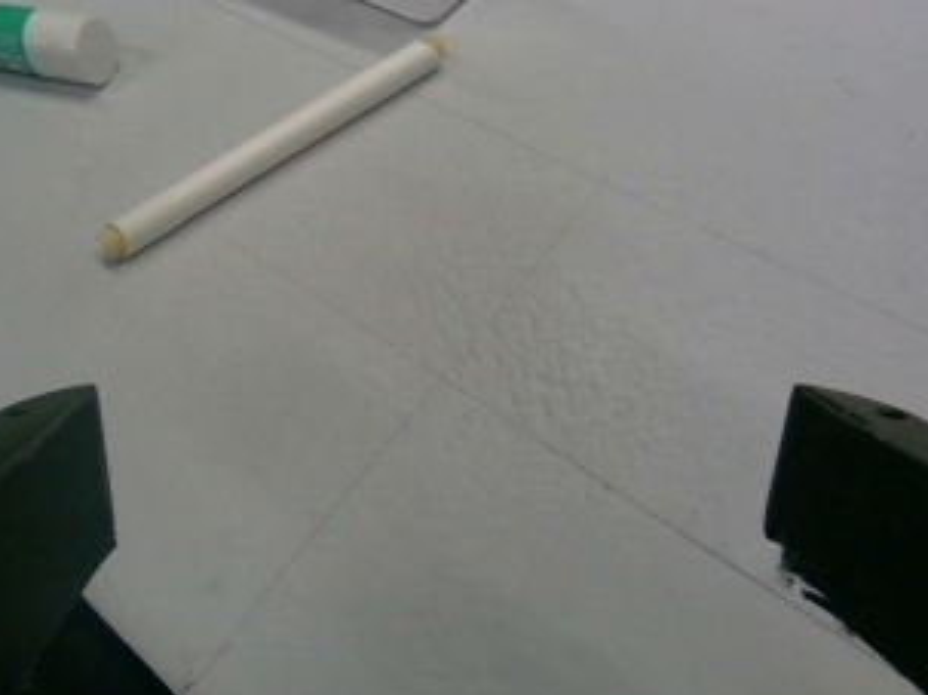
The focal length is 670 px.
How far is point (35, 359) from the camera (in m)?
0.21
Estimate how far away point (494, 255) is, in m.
0.22
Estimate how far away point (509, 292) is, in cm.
20.9
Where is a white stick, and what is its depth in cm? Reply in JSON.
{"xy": [307, 127], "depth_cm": 24.1}
